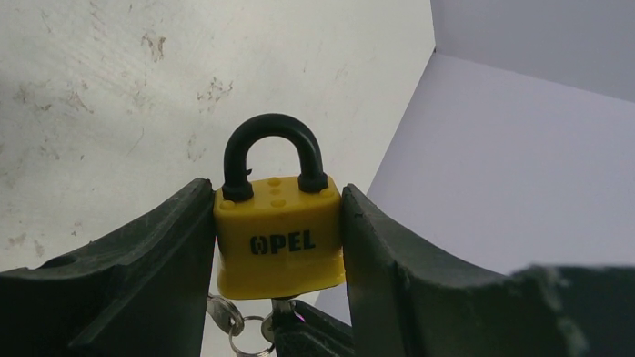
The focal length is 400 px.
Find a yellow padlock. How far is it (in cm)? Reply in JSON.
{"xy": [275, 213], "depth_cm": 12.5}
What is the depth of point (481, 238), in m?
0.713
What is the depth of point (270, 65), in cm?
35.3
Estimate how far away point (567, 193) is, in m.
0.686
